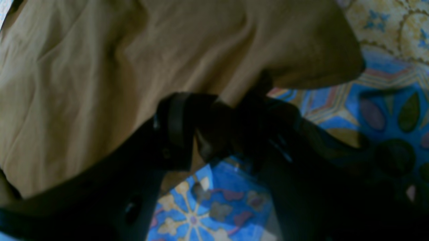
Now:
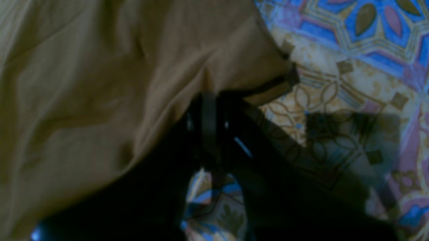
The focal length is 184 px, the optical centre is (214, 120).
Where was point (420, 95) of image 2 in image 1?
out of view
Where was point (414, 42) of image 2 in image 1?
out of view
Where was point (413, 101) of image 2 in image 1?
out of view
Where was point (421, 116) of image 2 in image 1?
out of view
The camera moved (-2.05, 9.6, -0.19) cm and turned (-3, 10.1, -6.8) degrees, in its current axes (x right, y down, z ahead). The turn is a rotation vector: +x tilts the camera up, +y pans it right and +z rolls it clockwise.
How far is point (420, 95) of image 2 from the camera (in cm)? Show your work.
In image 1: out of view, so can't triangulate
Depth by eye: about 9.7 cm
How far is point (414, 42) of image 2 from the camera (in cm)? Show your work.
In image 1: out of view, so can't triangulate
Depth by eye: about 9.7 cm
